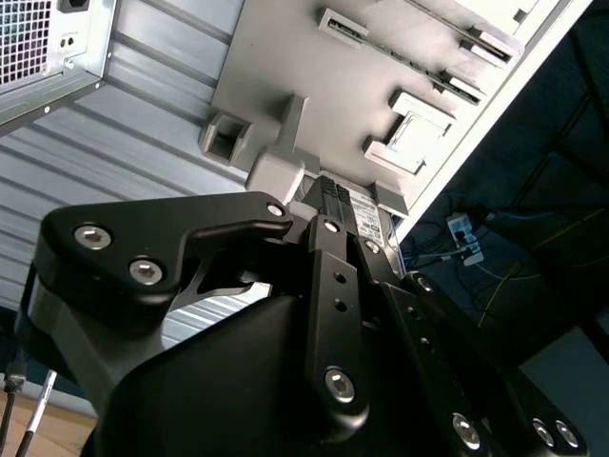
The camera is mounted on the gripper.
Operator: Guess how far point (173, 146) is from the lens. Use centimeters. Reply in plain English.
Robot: Point (173, 146) sits 37.0 centimetres from the camera.
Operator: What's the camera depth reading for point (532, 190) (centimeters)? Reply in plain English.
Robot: The depth at point (532, 190) is 125.9 centimetres.
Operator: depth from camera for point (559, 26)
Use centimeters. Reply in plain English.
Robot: Seen from the camera, point (559, 26) lies at a depth of 29.5 centimetres.
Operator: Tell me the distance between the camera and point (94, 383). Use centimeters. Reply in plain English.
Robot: The range from the camera to point (94, 383) is 6.5 centimetres.
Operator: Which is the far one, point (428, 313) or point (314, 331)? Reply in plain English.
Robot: Ranking point (428, 313) and point (314, 331) by depth, the farther comes out as point (428, 313).
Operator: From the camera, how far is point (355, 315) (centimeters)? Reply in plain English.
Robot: Measured from the camera, point (355, 315) is 8.4 centimetres away.
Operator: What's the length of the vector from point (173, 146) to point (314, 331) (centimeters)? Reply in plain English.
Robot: The Euclidean distance from point (173, 146) to point (314, 331) measures 33.8 centimetres.
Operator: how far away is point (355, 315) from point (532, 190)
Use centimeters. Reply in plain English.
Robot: Measured point to point, point (532, 190) and point (355, 315) are 140.8 centimetres apart.
